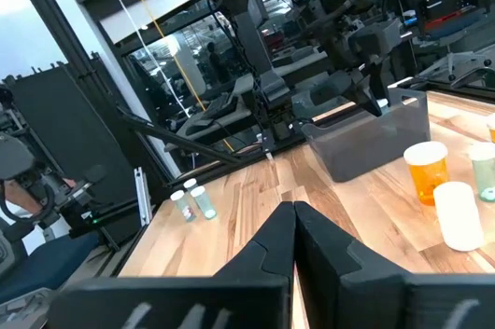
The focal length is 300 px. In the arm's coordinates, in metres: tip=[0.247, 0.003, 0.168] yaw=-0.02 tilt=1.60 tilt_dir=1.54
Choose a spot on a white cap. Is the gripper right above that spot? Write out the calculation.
White cap: at (428, 152)
Going straight down, the gripper lands: below the image
Offset right in the image: about 0.140 m
Offset up in the image: about 0.236 m
Image right, in the arm's axes = (cos(yaw), sin(yaw)) = (cos(-0.02), sin(-0.02)) = (1.000, -0.020)
Image up, in the arm's axes = (-sin(yaw), cos(yaw)) = (0.020, 1.000)
Move = offset right * image right + offset up * image up = 0.140 * (1.000, -0.020) + 0.236 * (0.020, 1.000) = (0.145, 0.233) m
Target = tip + move = (0.247, 0.003) + (0.145, 0.233) = (0.392, 0.236) m
Length of the move = sqrt(0.145^2 + 0.233^2) = 0.274 m
Lined up (within 0.02 m)? 0.274 >= 0.02, so no
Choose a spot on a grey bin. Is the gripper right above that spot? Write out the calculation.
Grey bin: at (356, 145)
Going straight down, the gripper lands: below the image
Offset right in the image: about 0.086 m
Offset up in the image: about 0.355 m
Image right, in the arm's axes = (cos(yaw), sin(yaw)) = (cos(-0.02), sin(-0.02)) = (1.000, -0.020)
Image up, in the arm's axes = (-sin(yaw), cos(yaw)) = (0.020, 1.000)
Move = offset right * image right + offset up * image up = 0.086 * (1.000, -0.020) + 0.355 * (0.020, 1.000) = (0.093, 0.353) m
Target = tip + move = (0.247, 0.003) + (0.093, 0.353) = (0.340, 0.356) m
Length of the move = sqrt(0.093^2 + 0.353^2) = 0.365 m
Lined up (within 0.02 m)? 0.365 >= 0.02, so no
